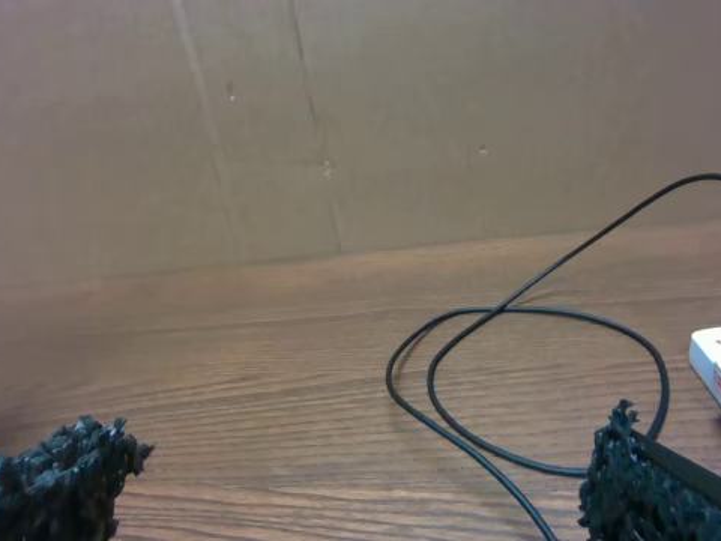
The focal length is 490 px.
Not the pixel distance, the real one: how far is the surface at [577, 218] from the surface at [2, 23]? The segment joining the surface at [577, 218] and the surface at [2, 23] has a length of 0.758 m.
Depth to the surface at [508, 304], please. The surface at [508, 304] sits 0.468 m from the camera.
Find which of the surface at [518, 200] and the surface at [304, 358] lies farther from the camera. Of the surface at [518, 200] and the surface at [304, 358], the more remote from the camera is the surface at [518, 200].
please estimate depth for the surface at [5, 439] Measured from the camera, the surface at [5, 439] is 0.425 m away.
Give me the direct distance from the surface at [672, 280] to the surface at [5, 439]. Straight-line distance, the surface at [672, 280] to the surface at [5, 439]: 0.624 m.
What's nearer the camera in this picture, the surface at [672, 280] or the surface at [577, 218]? Weighing the surface at [672, 280] against the surface at [577, 218] for camera distance, the nearer is the surface at [672, 280].
